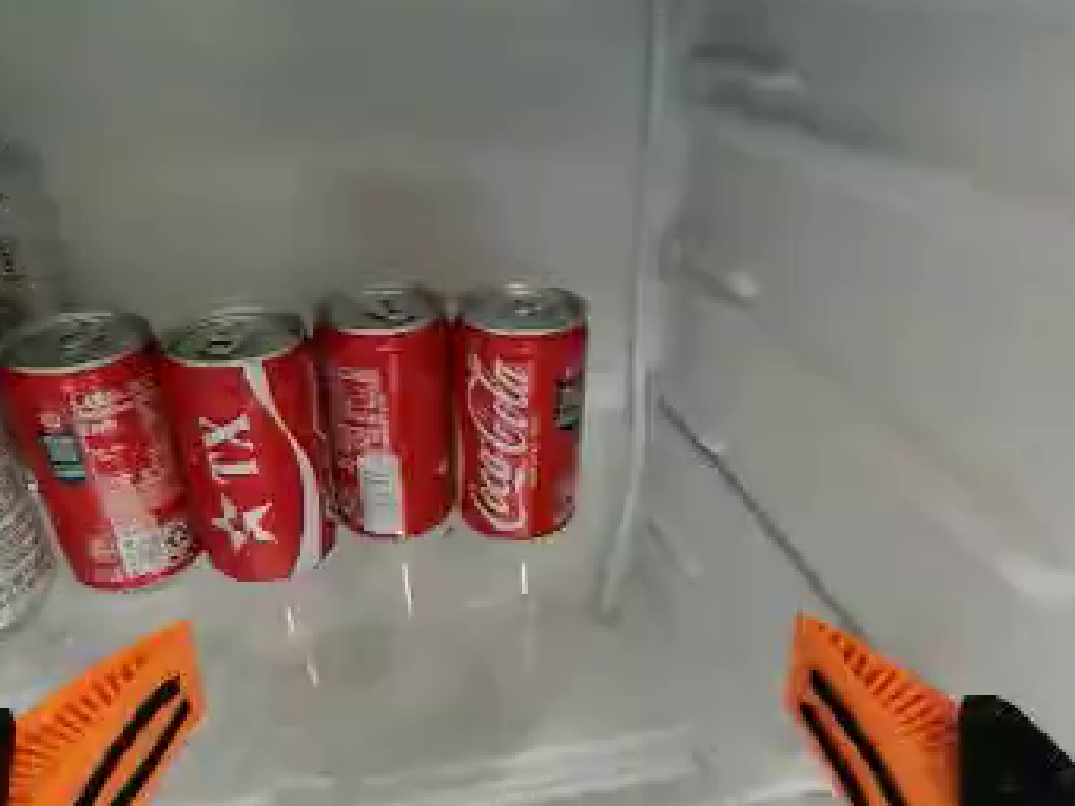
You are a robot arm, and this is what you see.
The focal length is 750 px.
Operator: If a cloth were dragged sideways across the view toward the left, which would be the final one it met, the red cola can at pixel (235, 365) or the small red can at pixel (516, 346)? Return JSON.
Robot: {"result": "the red cola can"}
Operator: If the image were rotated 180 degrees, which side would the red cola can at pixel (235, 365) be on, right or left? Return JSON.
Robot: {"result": "right"}
